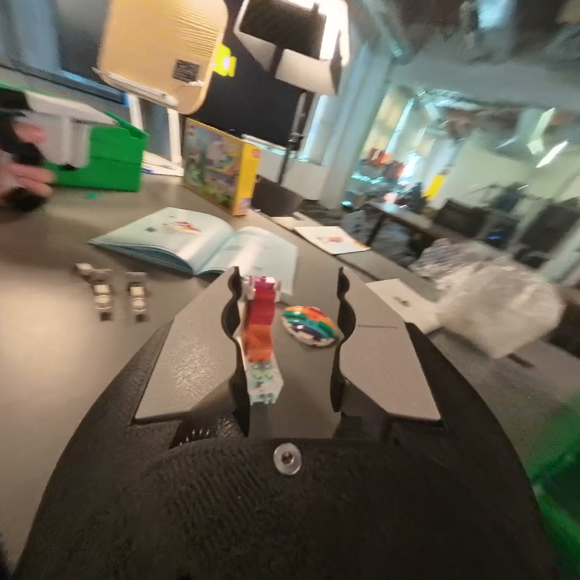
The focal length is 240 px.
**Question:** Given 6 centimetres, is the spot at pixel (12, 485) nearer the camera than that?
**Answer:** No

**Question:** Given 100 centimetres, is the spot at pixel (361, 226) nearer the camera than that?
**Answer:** No

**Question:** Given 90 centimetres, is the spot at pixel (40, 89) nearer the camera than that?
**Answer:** No

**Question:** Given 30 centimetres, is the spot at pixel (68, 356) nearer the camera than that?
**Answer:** Yes

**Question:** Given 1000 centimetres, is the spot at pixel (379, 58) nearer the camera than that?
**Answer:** Yes

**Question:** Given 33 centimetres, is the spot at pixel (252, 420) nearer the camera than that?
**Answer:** Yes

